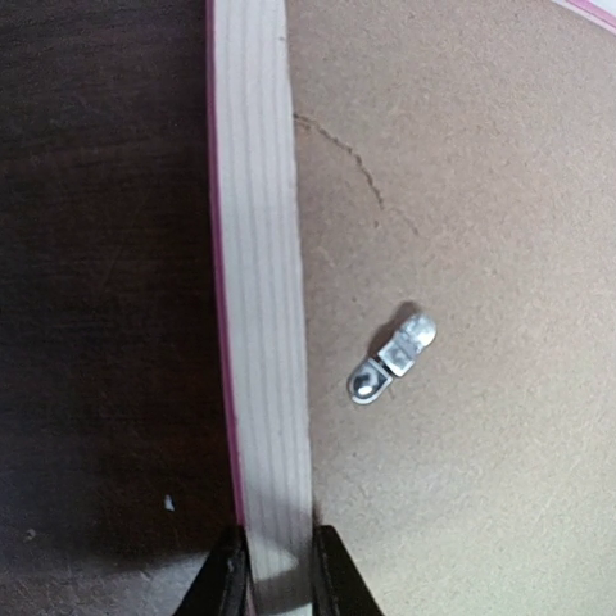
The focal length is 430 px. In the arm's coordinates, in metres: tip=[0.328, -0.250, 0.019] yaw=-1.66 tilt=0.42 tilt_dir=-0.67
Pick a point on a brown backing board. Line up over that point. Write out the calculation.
Brown backing board: at (496, 193)
Spot straight below the gripper: (279, 544)
Error right in the image ≈ 0.059 m
Error up in the image ≈ 0.086 m
Image right, in the arm's axes = (cos(yaw), sin(yaw)) = (cos(-1.66), sin(-1.66)) = (-0.089, -0.996)
Image up, in the arm's axes = (-sin(yaw), cos(yaw)) = (0.996, -0.089)
Move = error right · image right + error up · image up = 0.059 · (-0.089, -0.996) + 0.086 · (0.996, -0.089) = (0.080, -0.066) m
Goal = tip + move = (0.328, -0.250) + (0.080, -0.066) = (0.408, -0.316) m
Distance to move = √(0.080² + (-0.066)²) = 0.104 m
Lined up to begin with (within 0.02 m)? 0.104 ≥ 0.02, so no
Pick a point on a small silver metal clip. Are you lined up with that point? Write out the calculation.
Small silver metal clip: at (393, 359)
Spot straight below the gripper: (279, 544)
Error right in the image ≈ 0.028 m
Error up in the image ≈ 0.044 m
Image right, in the arm's axes = (cos(yaw), sin(yaw)) = (cos(-1.66), sin(-1.66)) = (-0.089, -0.996)
Image up, in the arm's axes = (-sin(yaw), cos(yaw)) = (0.996, -0.089)
Move = error right · image right + error up · image up = 0.028 · (-0.089, -0.996) + 0.044 · (0.996, -0.089) = (0.041, -0.032) m
Goal = tip + move = (0.328, -0.250) + (0.041, -0.032) = (0.369, -0.282) m
Distance to move = √(0.041² + (-0.032)²) = 0.052 m
Lined up (within 0.02 m)? 0.052 ≥ 0.02, so no
